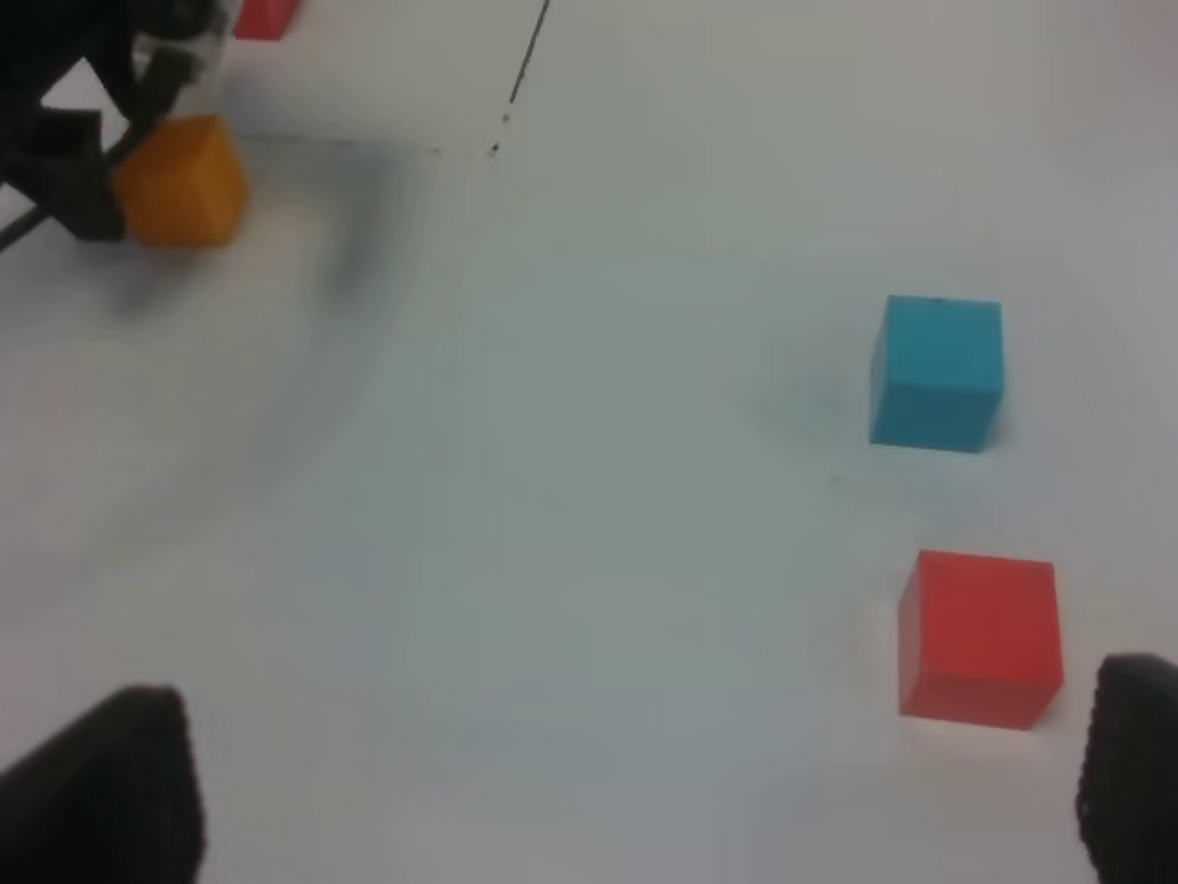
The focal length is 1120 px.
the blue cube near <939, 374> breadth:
44 millimetres
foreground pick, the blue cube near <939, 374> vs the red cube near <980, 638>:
the red cube
